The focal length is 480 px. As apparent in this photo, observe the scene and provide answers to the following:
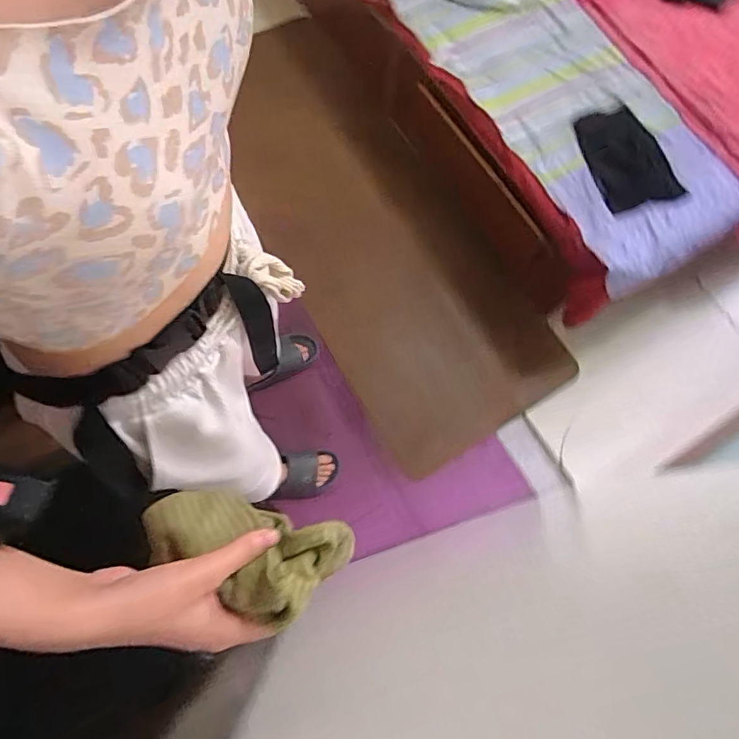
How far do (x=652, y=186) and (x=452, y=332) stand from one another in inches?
28.07

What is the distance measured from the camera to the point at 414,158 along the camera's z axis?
1.64 metres

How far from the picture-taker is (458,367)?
5.310ft

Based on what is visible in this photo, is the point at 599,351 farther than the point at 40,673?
Yes

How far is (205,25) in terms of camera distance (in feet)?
0.74

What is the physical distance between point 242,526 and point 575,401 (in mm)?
1346

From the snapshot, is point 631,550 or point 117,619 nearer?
point 117,619

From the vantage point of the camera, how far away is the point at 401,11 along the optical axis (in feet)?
4.11

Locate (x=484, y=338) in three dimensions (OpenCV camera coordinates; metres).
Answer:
(0.389, -0.109, 1.638)

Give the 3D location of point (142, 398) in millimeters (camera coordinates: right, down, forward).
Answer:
(-190, 23, 401)

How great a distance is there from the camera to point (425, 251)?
5.546ft

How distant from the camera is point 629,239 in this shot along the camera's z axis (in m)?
1.15

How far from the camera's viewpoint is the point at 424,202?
1670mm

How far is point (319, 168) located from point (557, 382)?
1061 mm

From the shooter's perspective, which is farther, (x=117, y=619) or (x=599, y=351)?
(x=599, y=351)

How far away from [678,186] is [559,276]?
34.5cm

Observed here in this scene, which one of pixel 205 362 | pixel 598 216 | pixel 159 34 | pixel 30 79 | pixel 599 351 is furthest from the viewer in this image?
pixel 599 351

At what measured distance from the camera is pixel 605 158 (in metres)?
1.20

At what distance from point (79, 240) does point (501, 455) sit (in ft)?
4.63

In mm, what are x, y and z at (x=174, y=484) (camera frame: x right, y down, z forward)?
(-203, 119, 504)

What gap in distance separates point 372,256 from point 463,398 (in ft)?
1.92

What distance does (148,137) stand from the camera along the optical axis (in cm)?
20.5

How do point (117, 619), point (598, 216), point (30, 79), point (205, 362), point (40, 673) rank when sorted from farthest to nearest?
point (598, 216)
point (40, 673)
point (205, 362)
point (117, 619)
point (30, 79)
